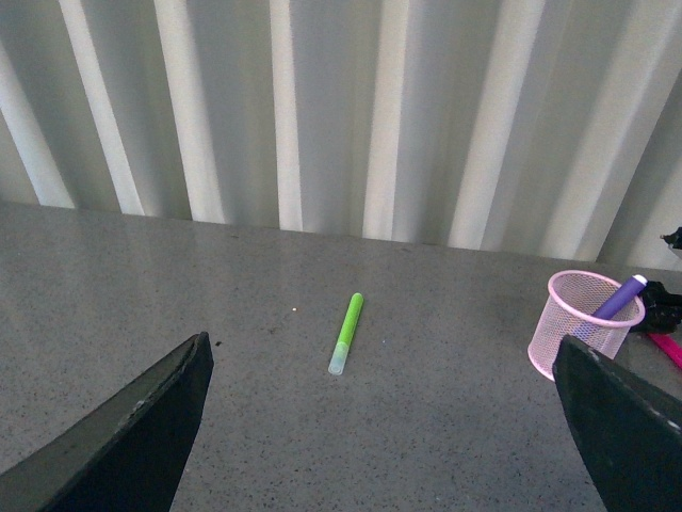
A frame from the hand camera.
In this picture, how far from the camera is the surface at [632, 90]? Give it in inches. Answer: 21.1in
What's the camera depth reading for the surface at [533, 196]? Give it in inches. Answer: 26.5in
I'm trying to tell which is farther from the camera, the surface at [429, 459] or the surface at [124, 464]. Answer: The surface at [429, 459]
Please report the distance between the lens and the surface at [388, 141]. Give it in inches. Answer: 24.3in
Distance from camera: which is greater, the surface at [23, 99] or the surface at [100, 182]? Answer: The surface at [100, 182]
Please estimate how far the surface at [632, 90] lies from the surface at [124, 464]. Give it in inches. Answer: 26.3in
